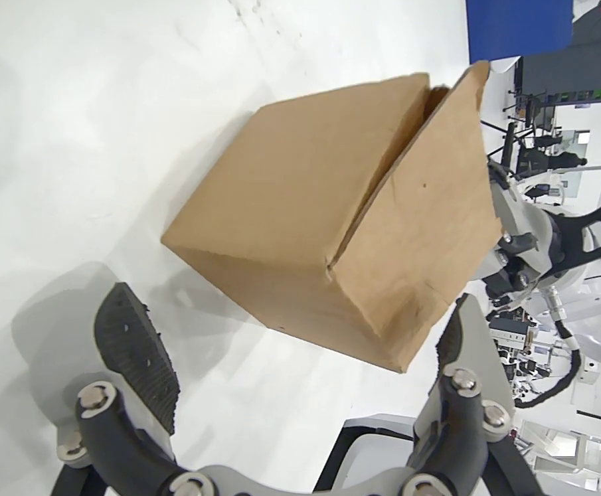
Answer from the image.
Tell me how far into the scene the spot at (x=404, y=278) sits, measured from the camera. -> 10.3 centimetres
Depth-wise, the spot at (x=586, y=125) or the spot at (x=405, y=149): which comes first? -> The spot at (x=405, y=149)
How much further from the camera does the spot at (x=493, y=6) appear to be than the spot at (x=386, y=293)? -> 34.3 centimetres
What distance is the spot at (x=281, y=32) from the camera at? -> 16.7 centimetres
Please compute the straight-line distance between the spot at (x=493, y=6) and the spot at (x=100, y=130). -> 55.1 centimetres
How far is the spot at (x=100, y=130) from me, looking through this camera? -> 10.5 centimetres
